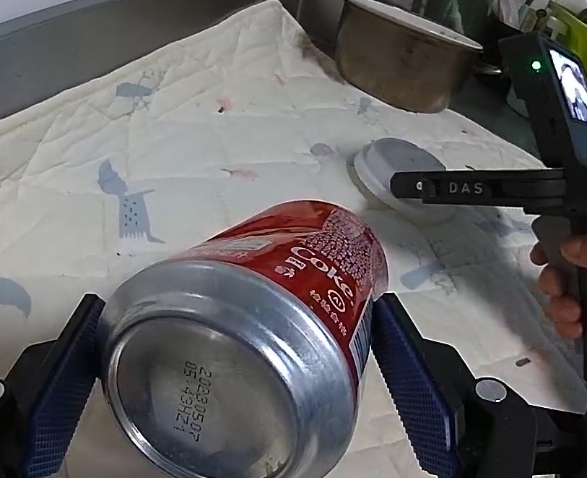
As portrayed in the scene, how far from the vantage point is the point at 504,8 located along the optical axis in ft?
1.993

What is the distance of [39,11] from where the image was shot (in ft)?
0.762

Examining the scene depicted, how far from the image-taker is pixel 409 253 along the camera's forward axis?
0.311 m

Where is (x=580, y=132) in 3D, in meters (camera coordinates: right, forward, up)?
(0.161, 0.203, 0.052)

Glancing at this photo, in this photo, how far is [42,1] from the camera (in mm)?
232

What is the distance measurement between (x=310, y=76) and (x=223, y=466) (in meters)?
0.473

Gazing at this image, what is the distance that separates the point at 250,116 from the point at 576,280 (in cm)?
31.0

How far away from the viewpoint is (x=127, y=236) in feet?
0.858

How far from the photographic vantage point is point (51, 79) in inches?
9.84

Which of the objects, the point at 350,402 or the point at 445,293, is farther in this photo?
the point at 445,293

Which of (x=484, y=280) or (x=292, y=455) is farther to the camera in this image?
(x=484, y=280)

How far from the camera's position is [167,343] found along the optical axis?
3.81 inches

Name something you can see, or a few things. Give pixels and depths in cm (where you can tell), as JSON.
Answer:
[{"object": "lid", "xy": [388, 163]}, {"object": "red Coke can", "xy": [257, 346], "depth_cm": 9.0}]

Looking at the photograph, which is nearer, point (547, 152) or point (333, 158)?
point (547, 152)

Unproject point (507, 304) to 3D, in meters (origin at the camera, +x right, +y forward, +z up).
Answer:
(0.154, 0.292, -0.050)

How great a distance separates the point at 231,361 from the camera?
0.093 meters

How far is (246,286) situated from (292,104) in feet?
1.223

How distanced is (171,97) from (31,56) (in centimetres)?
15.6
